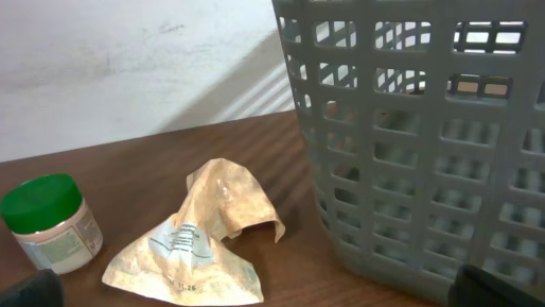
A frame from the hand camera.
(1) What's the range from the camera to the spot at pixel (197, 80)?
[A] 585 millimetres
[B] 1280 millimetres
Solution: A
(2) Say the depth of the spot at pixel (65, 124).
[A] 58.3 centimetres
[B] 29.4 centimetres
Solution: A
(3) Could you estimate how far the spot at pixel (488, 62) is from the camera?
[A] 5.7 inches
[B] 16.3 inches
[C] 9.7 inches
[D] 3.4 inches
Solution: A
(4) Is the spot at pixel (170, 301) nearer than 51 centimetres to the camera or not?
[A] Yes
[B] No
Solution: A
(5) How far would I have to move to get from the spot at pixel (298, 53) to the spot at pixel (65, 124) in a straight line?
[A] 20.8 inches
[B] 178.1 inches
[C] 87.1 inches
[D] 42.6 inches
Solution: A
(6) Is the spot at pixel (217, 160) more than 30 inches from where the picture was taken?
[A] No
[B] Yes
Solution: A
